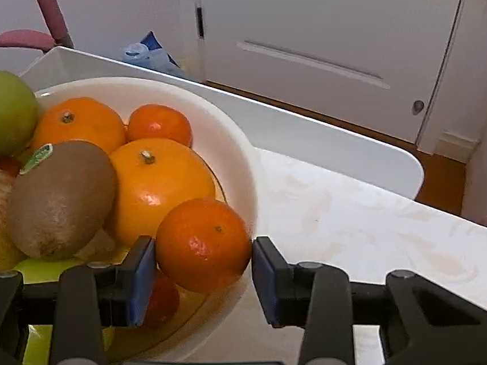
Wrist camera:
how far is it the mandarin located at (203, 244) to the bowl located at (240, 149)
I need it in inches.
My estimate is 4.1 in.
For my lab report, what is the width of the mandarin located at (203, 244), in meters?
Best guess: 0.032 m.
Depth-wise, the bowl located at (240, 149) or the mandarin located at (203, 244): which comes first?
The nearer one is the mandarin.
